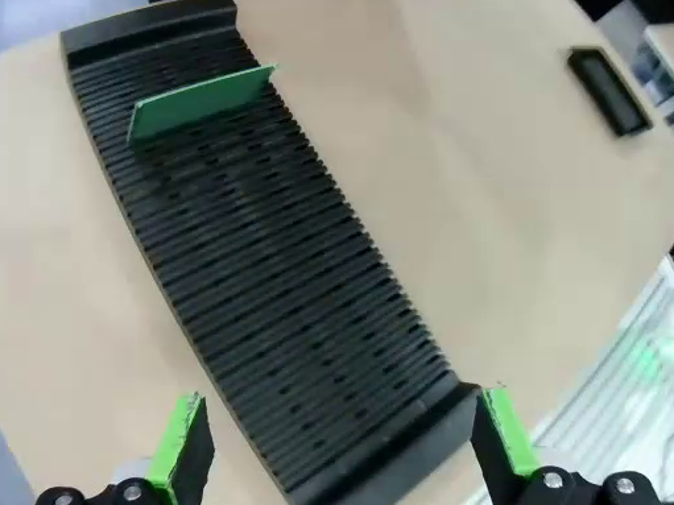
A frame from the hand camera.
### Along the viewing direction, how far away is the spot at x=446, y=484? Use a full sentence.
Looking through the camera, the spot at x=446, y=484 is about 382 mm away.

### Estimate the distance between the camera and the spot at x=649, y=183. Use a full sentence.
The spot at x=649, y=183 lies at roughly 706 mm from the camera.

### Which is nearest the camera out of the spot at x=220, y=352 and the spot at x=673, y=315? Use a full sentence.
Comparing how far the spot at x=220, y=352 and the spot at x=673, y=315 are from the camera, the nearer is the spot at x=220, y=352.

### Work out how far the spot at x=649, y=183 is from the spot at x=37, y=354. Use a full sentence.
As the crow flies, the spot at x=649, y=183 to the spot at x=37, y=354 is 891 mm.

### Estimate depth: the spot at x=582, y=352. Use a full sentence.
The distance from the camera to the spot at x=582, y=352 is 500 mm.

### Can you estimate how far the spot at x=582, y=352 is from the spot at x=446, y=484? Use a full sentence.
The actual distance between the spot at x=446, y=484 and the spot at x=582, y=352 is close to 241 mm.

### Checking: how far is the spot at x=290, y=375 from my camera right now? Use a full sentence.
The distance from the camera to the spot at x=290, y=375 is 350 mm.

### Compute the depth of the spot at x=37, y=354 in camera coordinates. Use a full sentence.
The spot at x=37, y=354 sits 300 mm from the camera.

